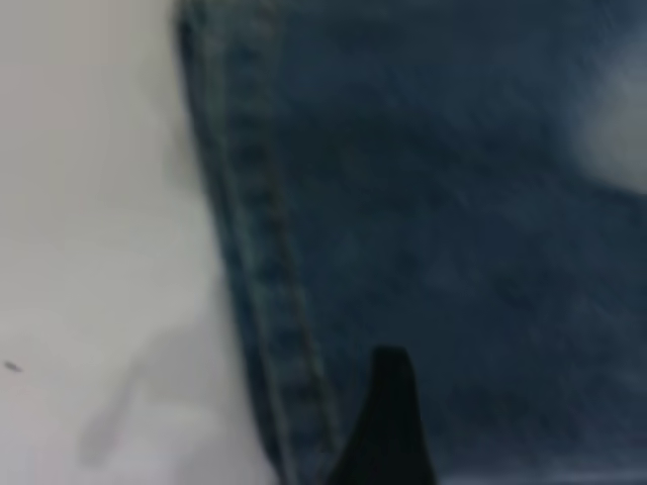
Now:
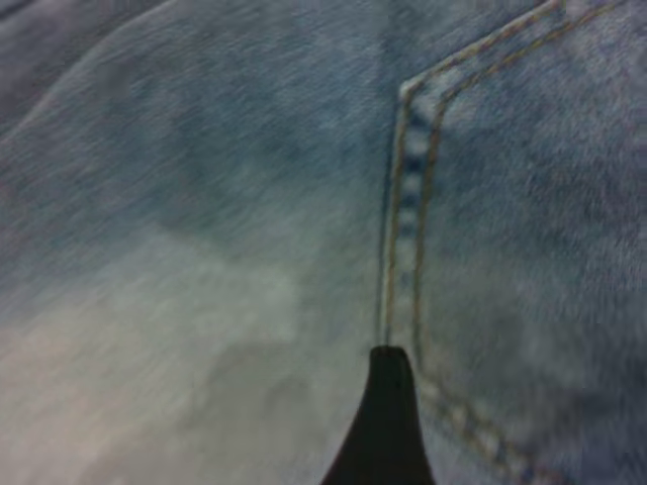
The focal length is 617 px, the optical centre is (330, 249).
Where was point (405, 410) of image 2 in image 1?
on the gripper
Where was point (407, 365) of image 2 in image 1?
on the gripper
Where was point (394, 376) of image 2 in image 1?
on the gripper
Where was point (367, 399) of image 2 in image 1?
on the gripper
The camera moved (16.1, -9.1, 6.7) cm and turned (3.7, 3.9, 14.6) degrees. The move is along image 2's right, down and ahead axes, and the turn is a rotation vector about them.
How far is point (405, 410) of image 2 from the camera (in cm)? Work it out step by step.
In image 1: it moves with the camera, so can't triangulate
Depth by eye ≈ 10.0 cm
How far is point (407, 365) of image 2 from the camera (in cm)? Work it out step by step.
In image 1: it moves with the camera, so can't triangulate
Depth by eye ≈ 11.7 cm
